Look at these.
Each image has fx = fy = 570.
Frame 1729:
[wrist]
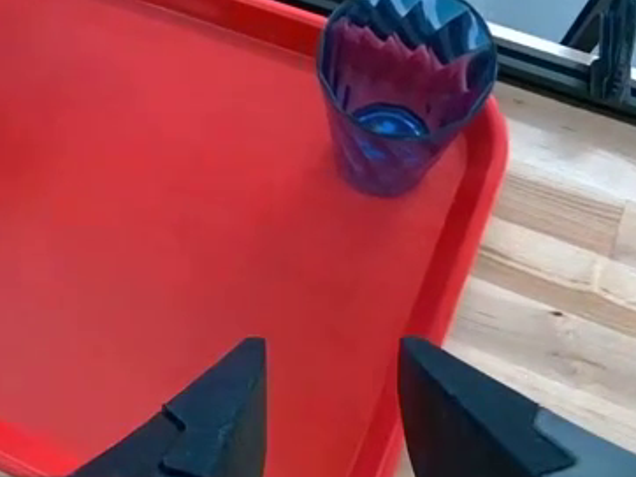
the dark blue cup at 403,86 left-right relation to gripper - Right.
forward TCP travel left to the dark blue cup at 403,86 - 11 inches.
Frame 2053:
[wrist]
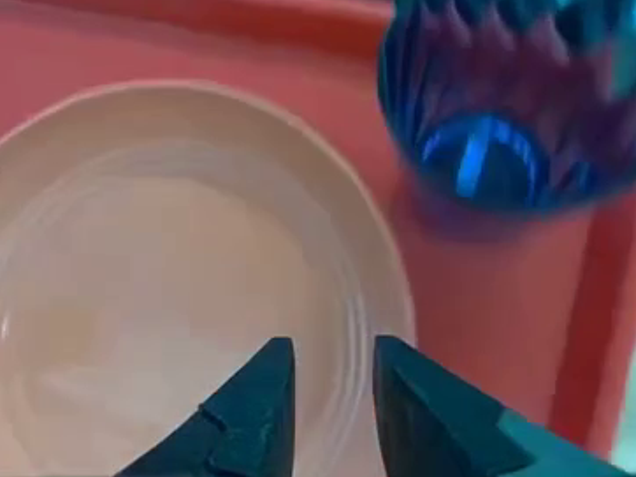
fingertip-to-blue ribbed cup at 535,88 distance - 7 inches.
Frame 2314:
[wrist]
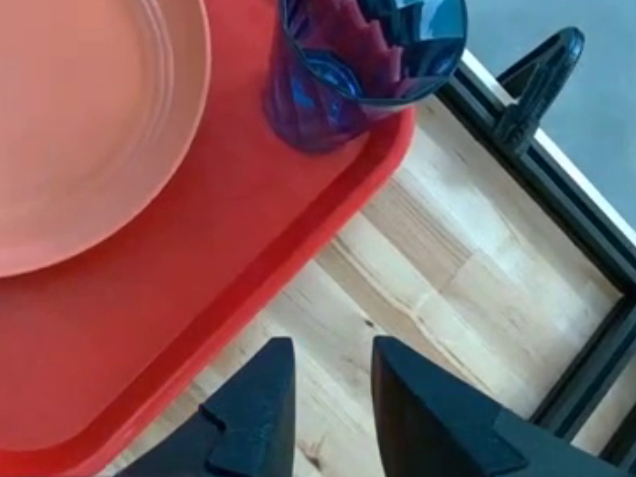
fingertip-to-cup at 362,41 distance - 10 inches.
